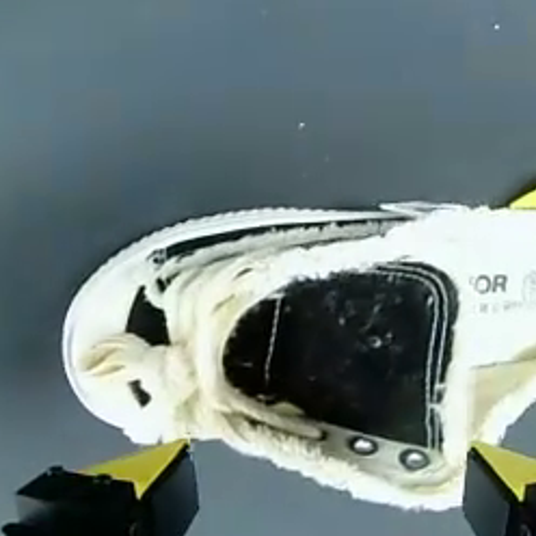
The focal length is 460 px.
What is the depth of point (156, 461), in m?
0.09
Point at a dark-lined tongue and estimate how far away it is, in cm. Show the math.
Location: (355, 344)
Edges: (234, 330), (449, 359)
Apparent size = sqrt((449 - 234)^2 + (359 - 330)^2) = 217 px
Real size ≈ 6.7 cm
Distance = focal length * real size / apparent size = 460 * 6.7 / 217 = 14.2 cm
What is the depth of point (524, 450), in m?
0.23
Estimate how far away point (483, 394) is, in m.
0.18
